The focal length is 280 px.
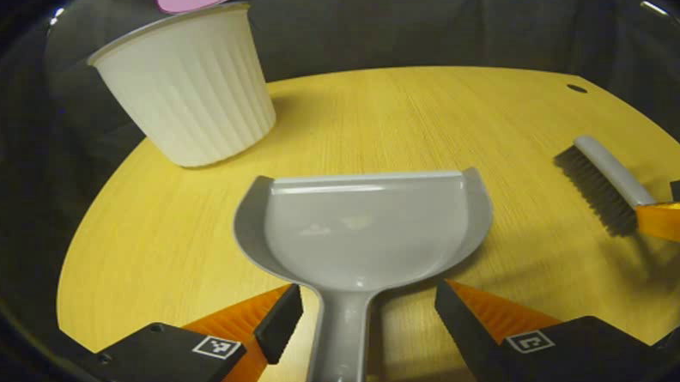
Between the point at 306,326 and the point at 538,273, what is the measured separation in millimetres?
171

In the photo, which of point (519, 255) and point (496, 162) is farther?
point (496, 162)

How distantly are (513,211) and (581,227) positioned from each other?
7.1 cm

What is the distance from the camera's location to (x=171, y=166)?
35.6 cm

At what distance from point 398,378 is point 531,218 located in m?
0.175

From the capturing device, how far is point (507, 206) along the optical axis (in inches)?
7.92

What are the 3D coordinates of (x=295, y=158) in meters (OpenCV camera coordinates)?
(-0.051, -0.042, 0.307)

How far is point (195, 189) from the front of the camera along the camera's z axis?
0.299 meters

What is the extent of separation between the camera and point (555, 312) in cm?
12.2

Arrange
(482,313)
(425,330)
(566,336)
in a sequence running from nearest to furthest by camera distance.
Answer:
(566,336) → (482,313) → (425,330)

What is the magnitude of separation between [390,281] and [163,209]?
10.90 inches

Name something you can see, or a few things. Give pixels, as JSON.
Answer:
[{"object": "yellow wooden table", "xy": [417, 112]}, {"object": "white ribbed garbage bin", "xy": [188, 94]}, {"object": "grey dustpan", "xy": [366, 231]}, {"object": "broom", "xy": [601, 180]}]

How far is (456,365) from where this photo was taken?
119 mm

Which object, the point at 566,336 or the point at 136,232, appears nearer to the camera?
the point at 566,336

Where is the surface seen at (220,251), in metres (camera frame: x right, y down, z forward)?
(-0.108, 0.060, 0.222)

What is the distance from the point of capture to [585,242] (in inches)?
6.04

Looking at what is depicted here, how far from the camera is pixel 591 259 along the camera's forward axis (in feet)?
0.460

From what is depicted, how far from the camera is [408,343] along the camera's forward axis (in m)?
0.140
